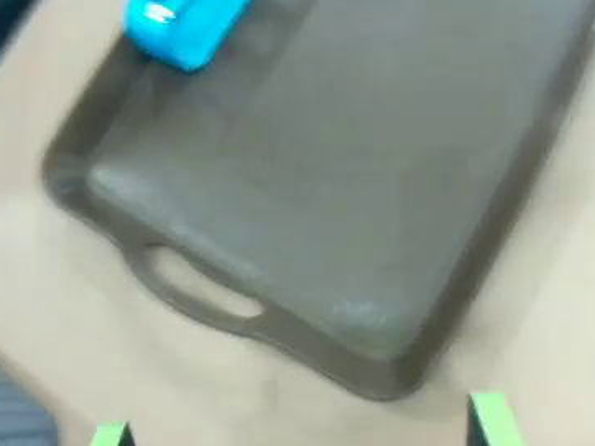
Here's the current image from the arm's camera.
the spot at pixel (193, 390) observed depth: 35.2 cm
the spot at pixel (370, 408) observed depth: 33.0 cm
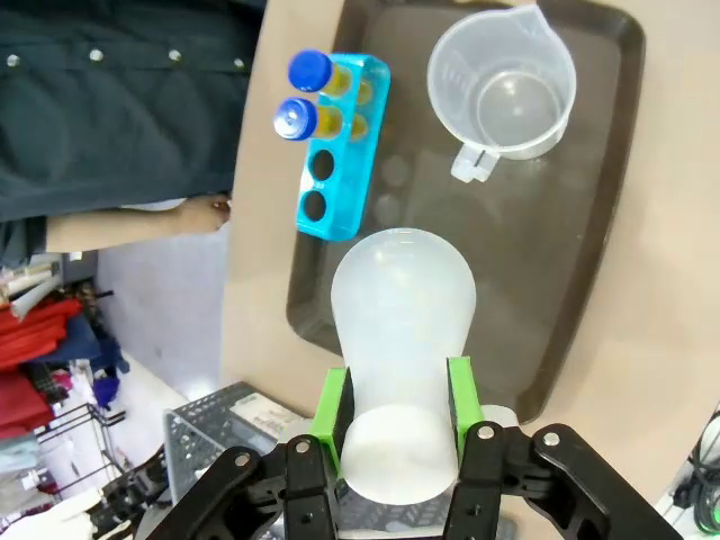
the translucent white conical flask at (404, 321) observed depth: 16.6 cm
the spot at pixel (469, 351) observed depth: 38.7 cm
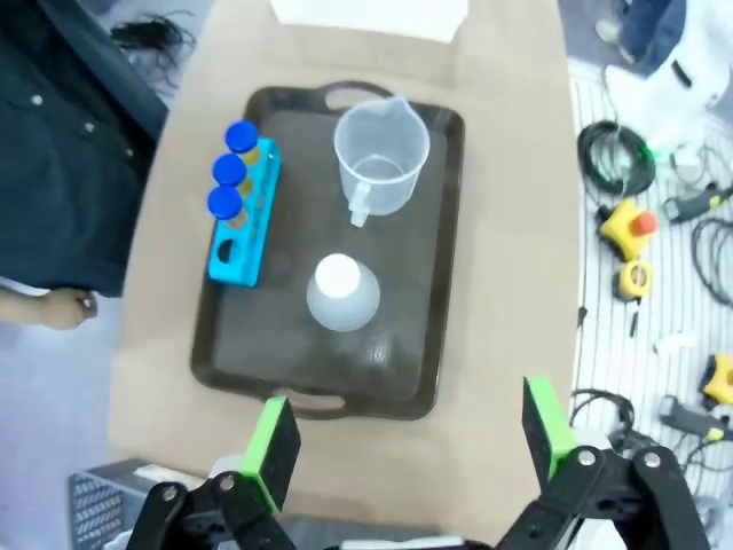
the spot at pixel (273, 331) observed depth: 48.3 cm
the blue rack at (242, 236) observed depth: 44.0 cm
